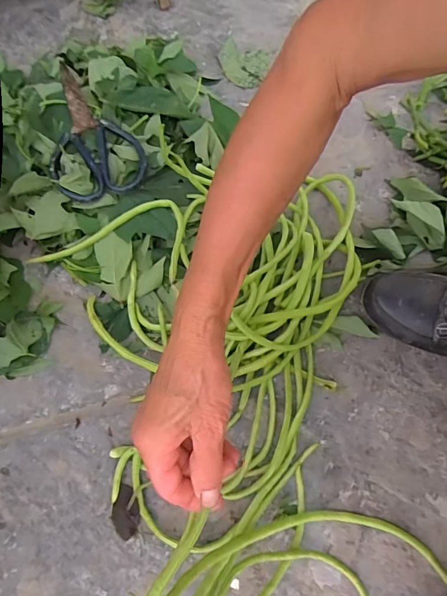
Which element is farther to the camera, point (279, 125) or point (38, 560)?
point (38, 560)

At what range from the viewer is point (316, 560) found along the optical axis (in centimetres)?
38.7

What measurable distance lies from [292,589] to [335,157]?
48.8cm

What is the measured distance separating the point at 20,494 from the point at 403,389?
0.421m

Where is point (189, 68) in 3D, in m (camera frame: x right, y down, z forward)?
(-0.044, -0.296, 0.512)

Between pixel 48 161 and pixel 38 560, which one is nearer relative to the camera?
pixel 38 560

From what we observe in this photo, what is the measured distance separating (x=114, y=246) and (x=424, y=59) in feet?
1.117

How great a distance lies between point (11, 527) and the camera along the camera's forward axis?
40.4 centimetres

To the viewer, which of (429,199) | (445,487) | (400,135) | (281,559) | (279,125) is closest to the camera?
(279,125)

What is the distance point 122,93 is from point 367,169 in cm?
31.2

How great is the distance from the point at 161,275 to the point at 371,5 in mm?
315

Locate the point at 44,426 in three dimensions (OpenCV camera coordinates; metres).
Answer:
(-0.194, 0.139, 0.429)

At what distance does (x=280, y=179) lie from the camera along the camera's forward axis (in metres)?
0.247

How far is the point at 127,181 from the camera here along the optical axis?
454mm

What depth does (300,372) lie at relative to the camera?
1.409 ft

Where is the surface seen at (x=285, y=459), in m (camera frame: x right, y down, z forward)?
(0.062, 0.163, 0.402)

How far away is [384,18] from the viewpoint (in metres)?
0.192

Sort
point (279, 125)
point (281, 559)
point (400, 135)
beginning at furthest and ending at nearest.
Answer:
point (400, 135)
point (281, 559)
point (279, 125)

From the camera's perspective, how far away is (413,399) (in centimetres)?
43.2

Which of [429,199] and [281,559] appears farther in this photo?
[429,199]

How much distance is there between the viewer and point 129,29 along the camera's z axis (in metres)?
0.568

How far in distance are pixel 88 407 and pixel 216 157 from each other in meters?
0.323

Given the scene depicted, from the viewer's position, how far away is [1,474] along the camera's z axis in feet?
1.372
